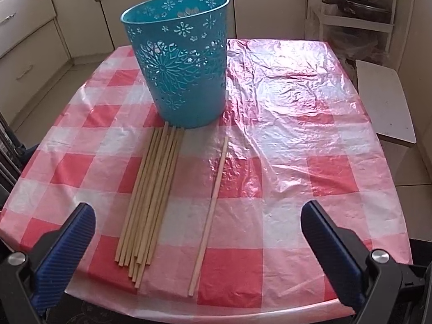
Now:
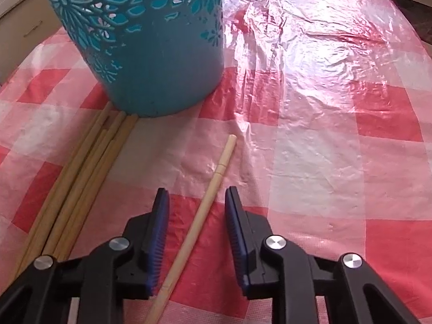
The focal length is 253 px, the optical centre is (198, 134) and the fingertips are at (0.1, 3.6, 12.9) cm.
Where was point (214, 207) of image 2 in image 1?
[237, 160]
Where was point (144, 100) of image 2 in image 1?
[192, 118]
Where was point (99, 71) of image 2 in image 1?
[168, 104]
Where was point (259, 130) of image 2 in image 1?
[250, 128]
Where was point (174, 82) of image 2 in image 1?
[207, 108]
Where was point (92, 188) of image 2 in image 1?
[172, 163]
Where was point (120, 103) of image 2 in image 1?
[177, 121]
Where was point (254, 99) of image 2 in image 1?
[244, 115]
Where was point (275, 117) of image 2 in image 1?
[256, 122]
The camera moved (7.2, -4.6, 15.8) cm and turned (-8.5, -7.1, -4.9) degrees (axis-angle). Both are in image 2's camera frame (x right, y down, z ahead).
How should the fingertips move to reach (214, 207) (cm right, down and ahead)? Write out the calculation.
Same point in image 1: (237, 160)
Lens distortion: small
Corrected for the turn = (237, 160) rotated by (8.5, 7.1, 4.9) degrees = (269, 127)
Parallax in y = 127 − 207 = -80 px
Pixels from centre = 127 − 134 = -7 px
Depth = (focal length × move down − pixels from centre × move ahead) ÷ parallax = (253 × (-4.6) − (-7) × 15.8) ÷ (-80) = (-1163.8 − (-110.6)) ÷ (-80) = -1053.2 ÷ (-80) = 13.2 cm
Right of the camera = (x − centre x) × depth ÷ focal length = (214 − 198) × 13.2 ÷ 253 = 0.8 cm
Down from the camera = (y − centre y) × depth ÷ focal length = (207 − 134) × 13.2 ÷ 253 = 3.8 cm
From the fingertips = (right, down, depth) − fingertips = (0.8, 3.8, 13.2) − (0.1, 3.6, 12.9) = (0.7, 0.2, 0.3) cm
Between the fingers? yes
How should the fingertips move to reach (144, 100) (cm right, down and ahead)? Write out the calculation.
Same point in image 1: (192, 118)
Lens distortion: small
Corrected for the turn = (192, 118) rotated by (8.5, 7.1, 4.9) degrees = (227, 80)
Parallax in x = 227 − 144 = 83 px
Pixels from centre = 227 − 198 = 29 px
Depth = (focal length × move right − pixels from centre × move ahead) ÷ parallax = (253 × 7.2 − 29 × 15.8) ÷ 83 = (1821.6 − 458.2) ÷ 83 = 1363.4 ÷ 83 = 16.4 cm
Right of the camera = (x − centre x) × depth ÷ focal length = (144 − 198) × 16.4 ÷ 253 = -3.5 cm
Down from the camera = (y − centre y) × depth ÷ focal length = (100 − 134) × 16.4 ÷ 253 = -2.2 cm
From the fingertips = (right, down, depth) − fingertips = (-3.5, -2.2, 16.4) − (0.1, 3.6, 12.9) = (-3.6, -5.8, 3.5) cm
Between the fingers? no
